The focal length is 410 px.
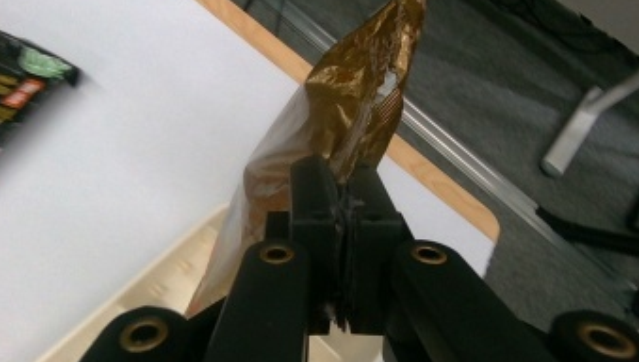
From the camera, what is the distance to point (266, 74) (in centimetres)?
42.8

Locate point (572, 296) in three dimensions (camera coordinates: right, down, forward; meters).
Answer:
(0.724, 0.333, 1.242)

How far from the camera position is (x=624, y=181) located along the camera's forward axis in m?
1.496

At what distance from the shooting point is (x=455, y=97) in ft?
4.679

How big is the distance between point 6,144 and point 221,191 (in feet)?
0.595

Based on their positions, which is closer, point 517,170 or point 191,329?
point 191,329

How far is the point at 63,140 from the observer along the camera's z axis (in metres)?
0.334

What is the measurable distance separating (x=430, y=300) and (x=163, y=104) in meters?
0.366

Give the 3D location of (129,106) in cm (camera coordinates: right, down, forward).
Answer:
(-17.7, -6.9, 36.5)

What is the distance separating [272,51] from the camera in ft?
1.492

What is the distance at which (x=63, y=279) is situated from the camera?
0.291 meters

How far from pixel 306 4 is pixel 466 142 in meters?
0.713

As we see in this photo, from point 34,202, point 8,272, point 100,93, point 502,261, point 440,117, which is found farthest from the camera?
point 440,117

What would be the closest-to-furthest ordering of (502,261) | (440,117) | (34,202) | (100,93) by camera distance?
1. (34,202)
2. (100,93)
3. (502,261)
4. (440,117)

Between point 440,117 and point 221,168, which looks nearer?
point 221,168

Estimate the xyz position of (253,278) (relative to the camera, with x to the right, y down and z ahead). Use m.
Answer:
(-0.011, 0.016, 0.066)

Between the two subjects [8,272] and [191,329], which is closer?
[191,329]

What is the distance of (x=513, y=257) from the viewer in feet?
4.064

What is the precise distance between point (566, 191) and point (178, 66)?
1.380 m

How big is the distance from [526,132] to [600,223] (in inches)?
14.27

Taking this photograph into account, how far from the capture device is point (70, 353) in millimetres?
271

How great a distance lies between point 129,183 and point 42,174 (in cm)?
6.8

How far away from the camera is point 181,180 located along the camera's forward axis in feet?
1.152
